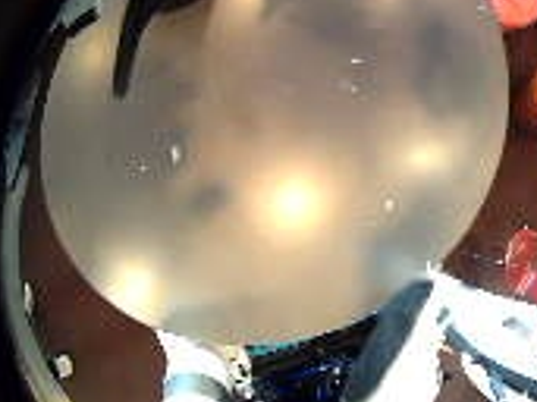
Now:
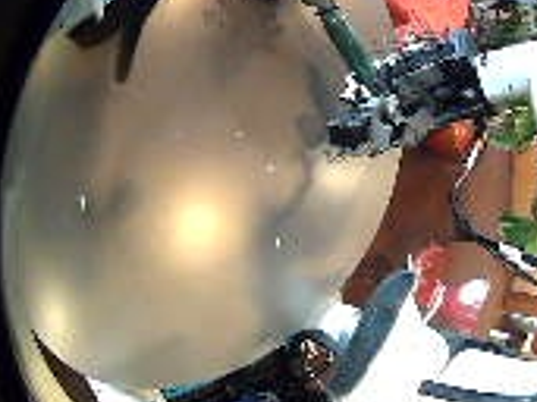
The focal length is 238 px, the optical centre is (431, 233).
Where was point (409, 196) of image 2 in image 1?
[500, 177]
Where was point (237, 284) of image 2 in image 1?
[333, 246]
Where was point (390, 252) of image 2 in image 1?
[479, 235]
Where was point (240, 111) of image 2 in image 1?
[339, 72]
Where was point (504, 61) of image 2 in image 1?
moved
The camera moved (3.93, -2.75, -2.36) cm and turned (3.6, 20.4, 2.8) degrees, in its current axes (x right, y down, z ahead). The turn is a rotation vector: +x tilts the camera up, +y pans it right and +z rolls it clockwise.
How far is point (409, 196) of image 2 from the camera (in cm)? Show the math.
Same point in image 1: (500, 177)
Lens distortion: small
Corrected for the turn = (500, 177) rotated by (-3.6, -20.4, -2.8) degrees = (411, 193)
Disparity in y = 193 − 196 = -3 px, too small to triangulate
Estimated depth ≈ 203.9 cm
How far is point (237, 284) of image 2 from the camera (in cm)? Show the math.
Same point in image 1: (333, 246)
Lens distortion: too large to triangulate
Estimated depth ≈ 28.3 cm
